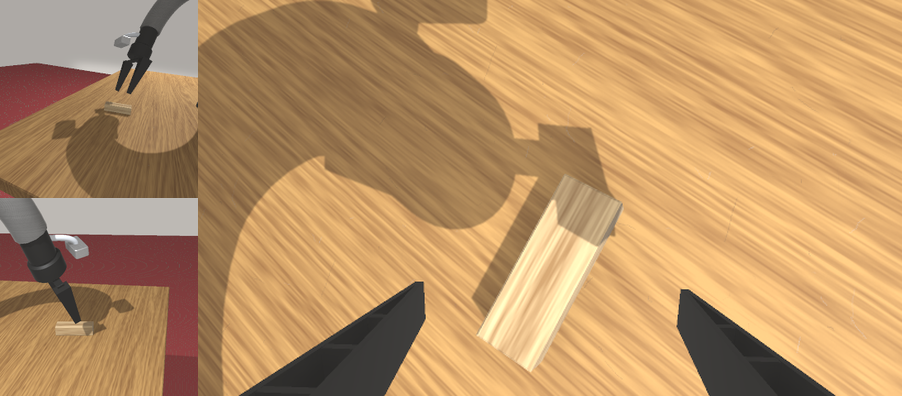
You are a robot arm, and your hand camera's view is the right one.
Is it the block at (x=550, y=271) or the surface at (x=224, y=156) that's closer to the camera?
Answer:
The block at (x=550, y=271).
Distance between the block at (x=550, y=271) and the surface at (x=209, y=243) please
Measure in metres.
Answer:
0.262 metres.
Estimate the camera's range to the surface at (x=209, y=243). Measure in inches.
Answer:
11.4 inches.
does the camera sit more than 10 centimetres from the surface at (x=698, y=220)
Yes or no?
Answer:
Yes.
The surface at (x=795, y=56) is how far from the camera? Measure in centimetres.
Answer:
22.2 centimetres.
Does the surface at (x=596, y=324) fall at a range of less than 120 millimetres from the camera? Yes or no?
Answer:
No.
